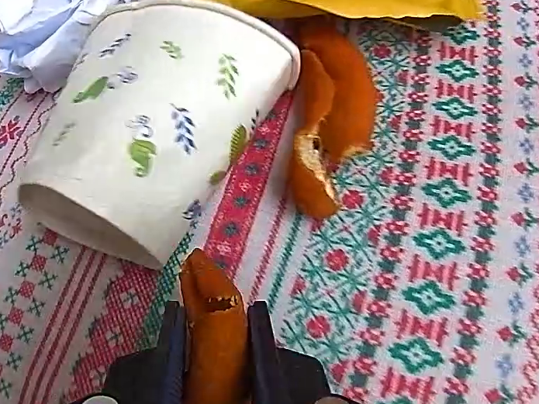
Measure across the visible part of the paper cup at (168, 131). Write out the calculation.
Actual size ≈ 6.0 cm
Opposite edges: (67, 79), (231, 163)
Apparent size = √((231 - 67)² + (163 - 79)²) = 184 px
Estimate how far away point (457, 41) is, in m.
0.167
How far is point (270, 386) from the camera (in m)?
0.085
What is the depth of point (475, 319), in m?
0.125
